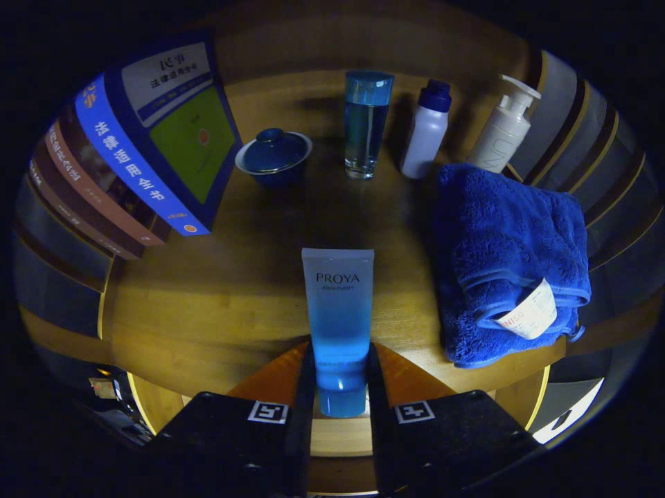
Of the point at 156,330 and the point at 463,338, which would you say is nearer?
the point at 463,338

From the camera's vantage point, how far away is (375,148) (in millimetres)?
197

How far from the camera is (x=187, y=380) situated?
136 mm

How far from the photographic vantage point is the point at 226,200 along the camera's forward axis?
9.07 inches

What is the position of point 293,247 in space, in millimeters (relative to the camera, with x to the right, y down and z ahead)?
(-35, -2, 198)

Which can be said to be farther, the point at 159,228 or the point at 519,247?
the point at 159,228

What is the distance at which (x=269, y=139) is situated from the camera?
182 mm

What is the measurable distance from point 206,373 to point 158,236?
0.165 m

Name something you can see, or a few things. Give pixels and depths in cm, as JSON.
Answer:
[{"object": "white pump bottle", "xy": [504, 128], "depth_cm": 14.2}, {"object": "blue squeeze tube", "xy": [338, 311], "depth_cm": 10.9}, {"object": "wooden worktop", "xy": [206, 304], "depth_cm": 17.3}]

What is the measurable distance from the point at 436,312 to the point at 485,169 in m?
0.192

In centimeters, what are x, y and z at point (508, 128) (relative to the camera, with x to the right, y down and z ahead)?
(17.0, -14.1, 13.9)

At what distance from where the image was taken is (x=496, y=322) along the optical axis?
0.341 ft

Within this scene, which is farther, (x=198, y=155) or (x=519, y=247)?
(x=198, y=155)

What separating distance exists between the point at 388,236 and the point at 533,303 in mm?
137

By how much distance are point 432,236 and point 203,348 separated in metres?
0.235

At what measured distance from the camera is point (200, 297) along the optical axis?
0.579ft

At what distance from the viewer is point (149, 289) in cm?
17.9

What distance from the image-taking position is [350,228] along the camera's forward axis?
0.675 ft
